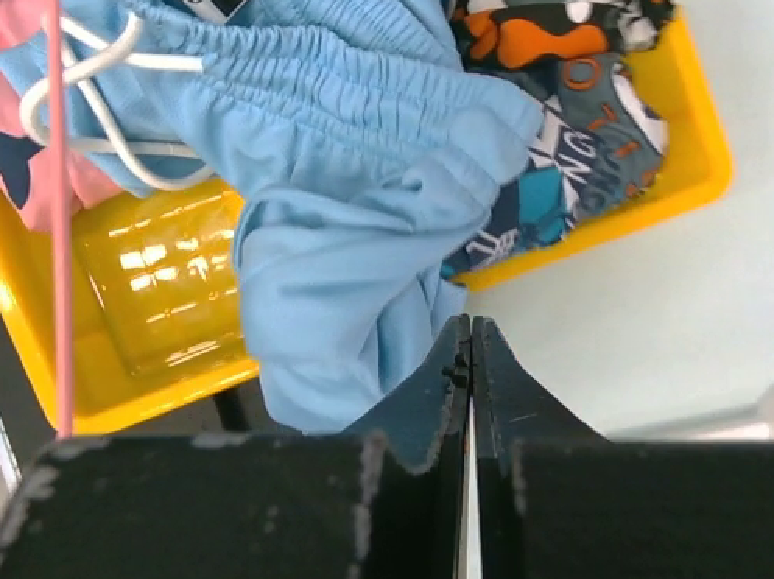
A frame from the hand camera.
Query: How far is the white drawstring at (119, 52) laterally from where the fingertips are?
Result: 5.3 in left
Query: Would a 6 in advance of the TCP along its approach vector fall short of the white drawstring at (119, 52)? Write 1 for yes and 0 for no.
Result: 0
